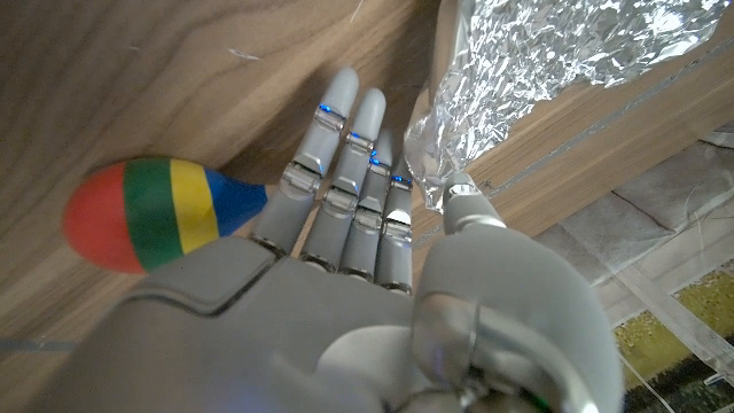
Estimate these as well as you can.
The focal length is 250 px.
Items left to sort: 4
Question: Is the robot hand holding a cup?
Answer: No, it isn't.

Question: Less than 36 inches between the lens and point [662, 391]?
Answer: Yes

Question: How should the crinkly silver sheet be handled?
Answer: Pinch it gently and lift it slowly, because it can tear easily.

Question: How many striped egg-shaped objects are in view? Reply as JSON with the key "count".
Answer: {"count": 1}

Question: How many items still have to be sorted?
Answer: There are 4 items left to sort.

Question: Quick one: depth of the rainbow-striped maraca at [150, 212]? Round it.
Answer: 5 inches

Question: Between point [215, 123] and point [640, 216], which is at greater depth?
Answer: Point [640, 216]

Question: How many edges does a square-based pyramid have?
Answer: Eight edges

